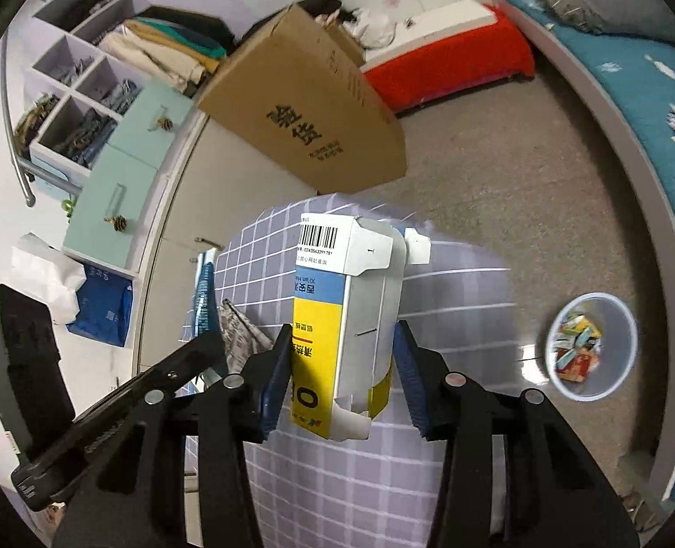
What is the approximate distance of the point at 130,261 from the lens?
2.276 feet

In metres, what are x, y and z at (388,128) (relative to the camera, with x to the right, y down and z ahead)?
(0.215, -0.615, 1.030)

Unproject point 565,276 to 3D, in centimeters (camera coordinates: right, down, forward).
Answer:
(72.3, 2.0, 64.8)

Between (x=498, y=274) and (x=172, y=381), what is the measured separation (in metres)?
0.24

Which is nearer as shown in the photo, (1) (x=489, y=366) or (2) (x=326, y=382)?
(2) (x=326, y=382)

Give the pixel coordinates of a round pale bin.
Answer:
(627,324)

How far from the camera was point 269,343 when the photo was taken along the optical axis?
1.048ft

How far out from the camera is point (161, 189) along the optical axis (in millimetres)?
792

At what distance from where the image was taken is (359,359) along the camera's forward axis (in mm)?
103

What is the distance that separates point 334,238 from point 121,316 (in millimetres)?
929

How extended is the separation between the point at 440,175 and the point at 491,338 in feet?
3.32

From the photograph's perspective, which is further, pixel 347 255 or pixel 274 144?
pixel 274 144

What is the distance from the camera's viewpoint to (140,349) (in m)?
0.60

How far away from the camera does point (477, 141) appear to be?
0.95m

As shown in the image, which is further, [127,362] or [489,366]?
[127,362]

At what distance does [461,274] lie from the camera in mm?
215

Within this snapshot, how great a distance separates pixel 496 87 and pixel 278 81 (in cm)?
102.9

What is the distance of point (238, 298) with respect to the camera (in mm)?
406
